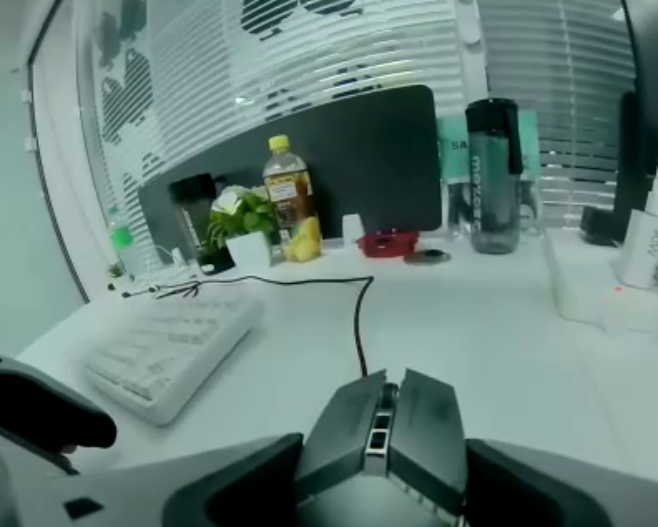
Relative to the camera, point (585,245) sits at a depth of 0.198 meters.
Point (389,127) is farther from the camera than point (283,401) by 0.230 meters.
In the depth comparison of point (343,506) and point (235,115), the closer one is point (343,506).
